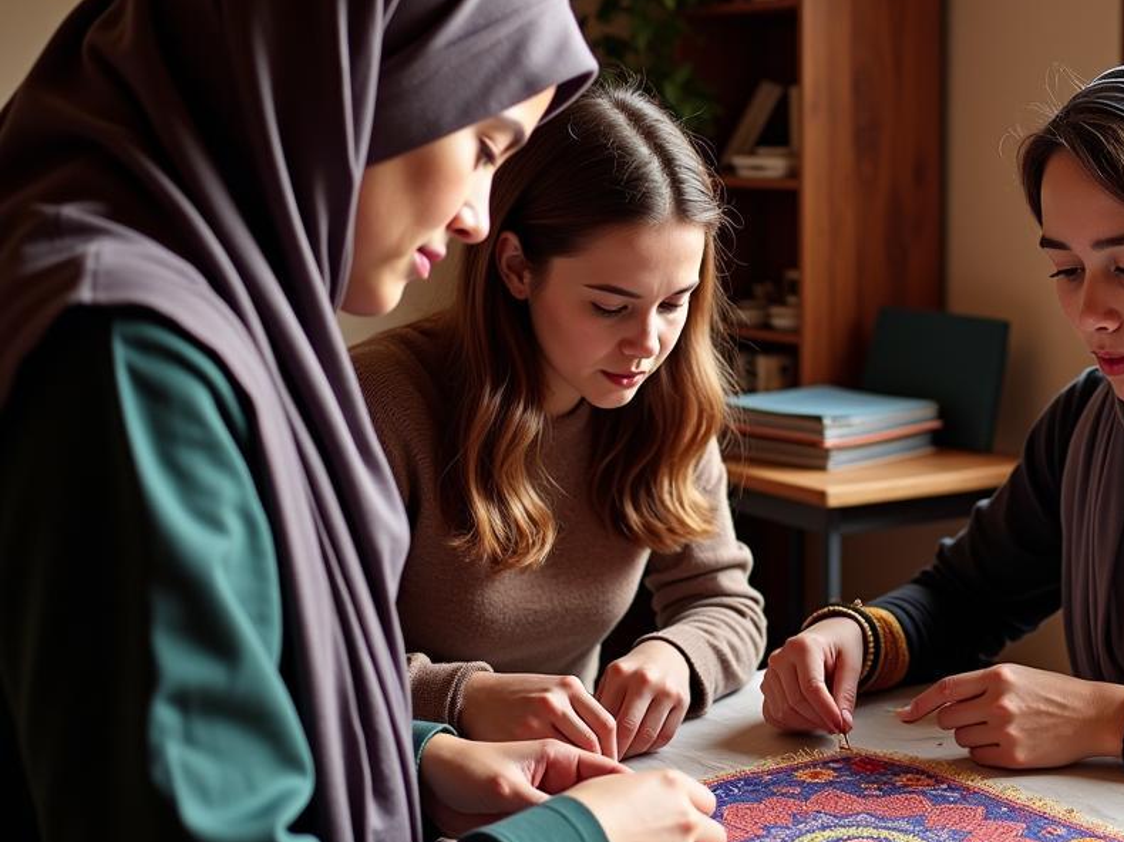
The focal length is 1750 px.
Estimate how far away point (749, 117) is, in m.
4.035
